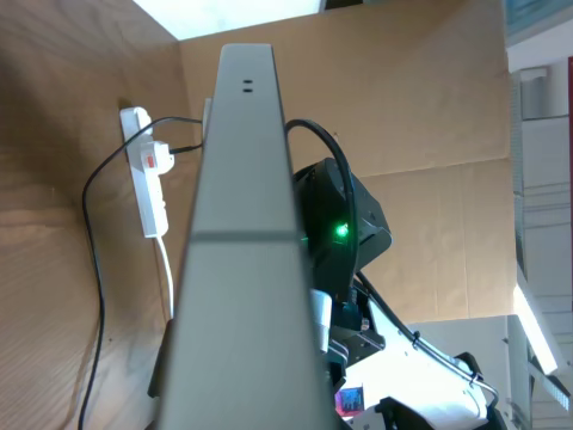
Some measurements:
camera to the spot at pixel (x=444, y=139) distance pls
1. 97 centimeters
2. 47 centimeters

1

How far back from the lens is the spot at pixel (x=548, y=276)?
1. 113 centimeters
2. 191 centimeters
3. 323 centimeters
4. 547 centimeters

3

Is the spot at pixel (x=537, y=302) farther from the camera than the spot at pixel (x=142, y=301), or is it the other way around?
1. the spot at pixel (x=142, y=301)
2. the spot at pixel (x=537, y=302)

2

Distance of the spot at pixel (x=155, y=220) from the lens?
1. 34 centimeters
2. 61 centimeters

2

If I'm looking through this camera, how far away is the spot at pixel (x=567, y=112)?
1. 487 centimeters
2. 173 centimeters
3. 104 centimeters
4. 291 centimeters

4

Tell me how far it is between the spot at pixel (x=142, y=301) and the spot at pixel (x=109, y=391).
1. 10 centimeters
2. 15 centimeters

2

